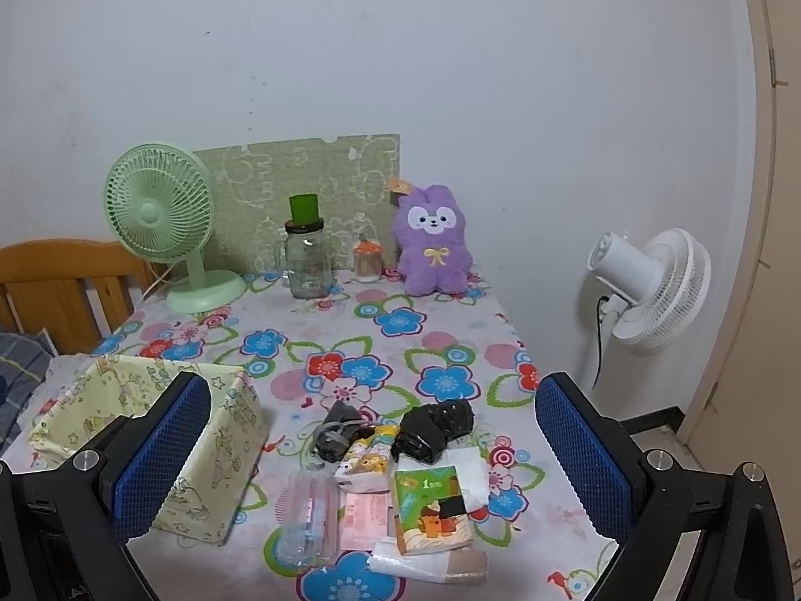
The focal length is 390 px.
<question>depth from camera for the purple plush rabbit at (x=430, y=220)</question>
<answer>Roughly 71.7 cm.</answer>
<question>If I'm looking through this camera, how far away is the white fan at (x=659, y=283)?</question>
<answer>Roughly 63.5 cm.</answer>
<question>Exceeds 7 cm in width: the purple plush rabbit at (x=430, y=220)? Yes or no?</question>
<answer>Yes.</answer>
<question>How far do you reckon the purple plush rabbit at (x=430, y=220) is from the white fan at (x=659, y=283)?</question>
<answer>Roughly 49.4 cm.</answer>
